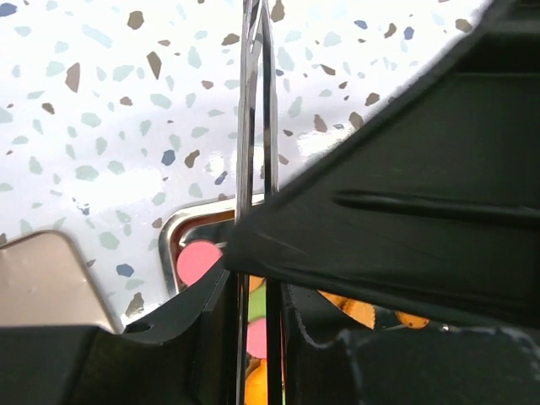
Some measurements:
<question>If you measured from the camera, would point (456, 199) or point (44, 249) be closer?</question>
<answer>Point (456, 199), I think.</answer>
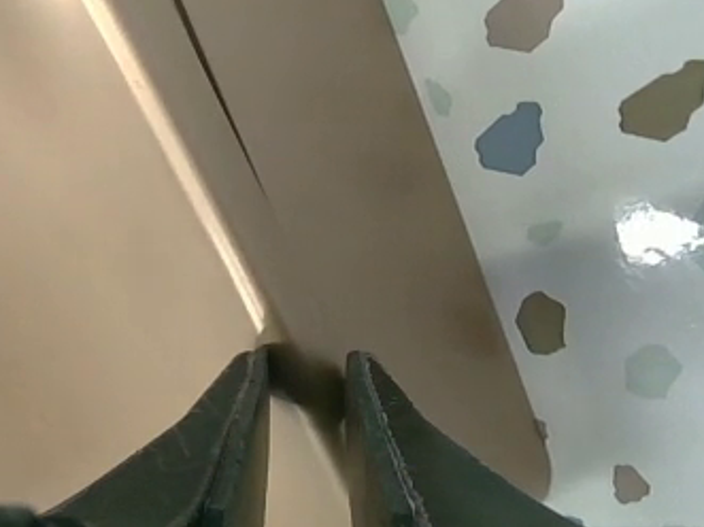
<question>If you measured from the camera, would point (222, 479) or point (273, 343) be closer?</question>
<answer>Point (222, 479), I think.</answer>
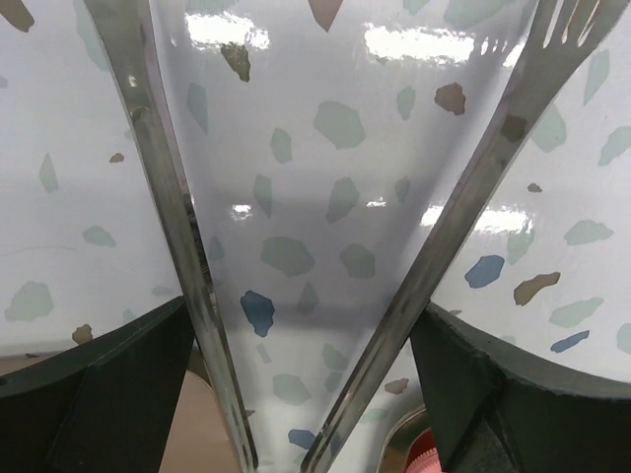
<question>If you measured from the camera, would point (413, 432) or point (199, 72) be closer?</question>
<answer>Point (199, 72), I think.</answer>
